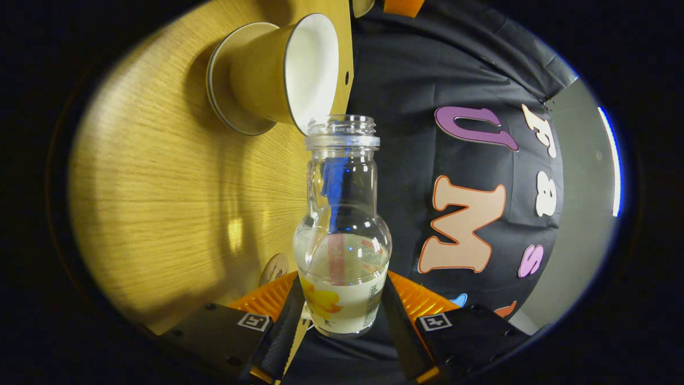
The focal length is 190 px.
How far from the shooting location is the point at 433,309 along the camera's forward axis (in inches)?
2.61

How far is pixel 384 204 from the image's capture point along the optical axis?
1.586 feet

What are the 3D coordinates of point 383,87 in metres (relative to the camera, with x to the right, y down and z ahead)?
(0.143, -0.411, 0.530)

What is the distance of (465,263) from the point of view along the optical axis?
0.414 m

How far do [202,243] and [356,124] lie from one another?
0.159 m

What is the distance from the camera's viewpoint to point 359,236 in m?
0.077

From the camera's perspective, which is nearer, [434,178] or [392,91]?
[434,178]

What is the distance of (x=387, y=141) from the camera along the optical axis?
50.6cm

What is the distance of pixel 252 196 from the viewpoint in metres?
0.195

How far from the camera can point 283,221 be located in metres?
0.283

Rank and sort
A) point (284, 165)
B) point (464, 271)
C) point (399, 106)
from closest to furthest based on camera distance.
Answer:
point (284, 165), point (464, 271), point (399, 106)

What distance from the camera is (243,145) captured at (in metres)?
0.163

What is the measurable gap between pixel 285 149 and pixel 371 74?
53.8cm

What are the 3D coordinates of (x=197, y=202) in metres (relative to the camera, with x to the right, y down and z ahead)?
(-0.117, 0.009, 0.115)

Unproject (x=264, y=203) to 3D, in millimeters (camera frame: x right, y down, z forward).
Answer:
(-101, 16, 222)

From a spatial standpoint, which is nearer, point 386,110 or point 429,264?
point 429,264

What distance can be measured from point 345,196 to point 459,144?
0.542m

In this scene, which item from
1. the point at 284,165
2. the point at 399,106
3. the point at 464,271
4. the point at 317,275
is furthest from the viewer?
the point at 399,106

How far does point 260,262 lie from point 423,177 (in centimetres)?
44.6

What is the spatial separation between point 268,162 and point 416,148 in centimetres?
41.8

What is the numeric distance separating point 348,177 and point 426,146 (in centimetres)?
48.8

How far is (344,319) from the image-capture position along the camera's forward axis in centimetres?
8.3

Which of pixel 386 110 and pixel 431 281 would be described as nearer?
pixel 431 281
